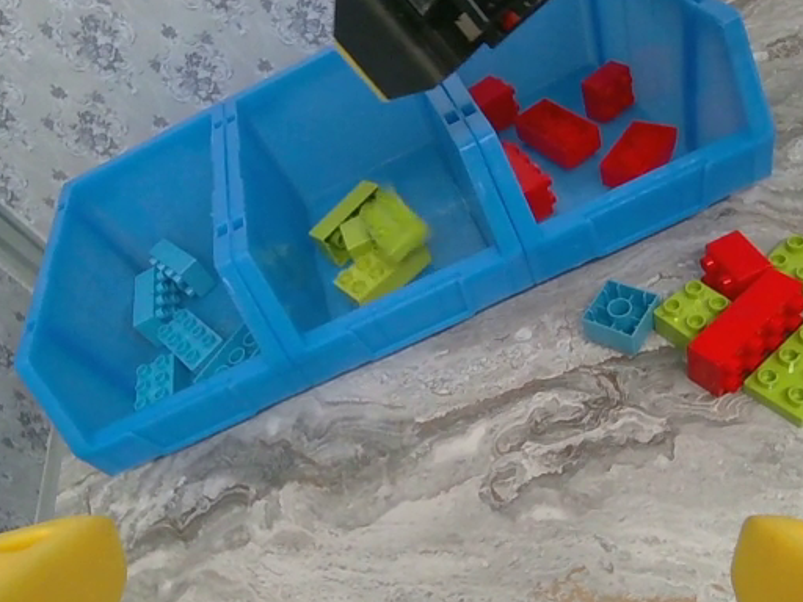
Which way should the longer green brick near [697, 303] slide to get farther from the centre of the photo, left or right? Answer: right
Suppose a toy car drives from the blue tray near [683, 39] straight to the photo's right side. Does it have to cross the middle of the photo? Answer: no
